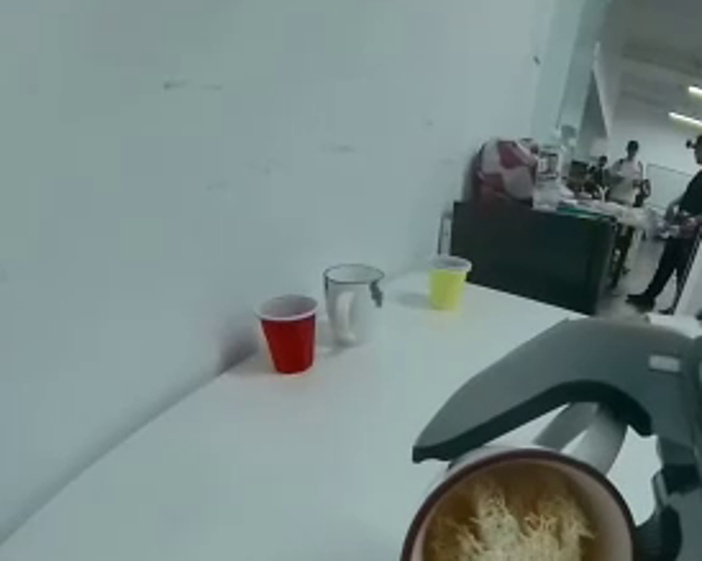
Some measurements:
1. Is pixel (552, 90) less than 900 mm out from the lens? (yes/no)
No.
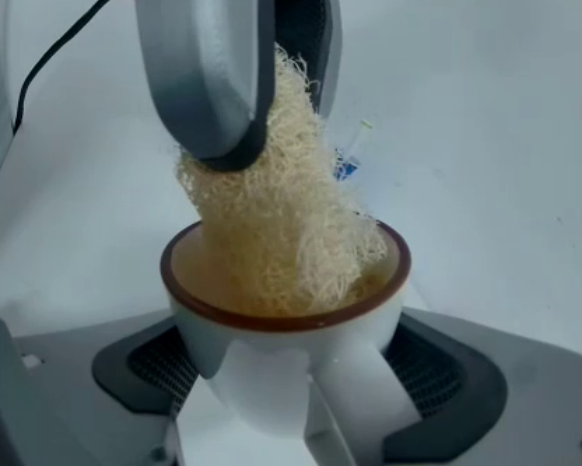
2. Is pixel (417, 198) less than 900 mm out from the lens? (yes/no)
Yes.
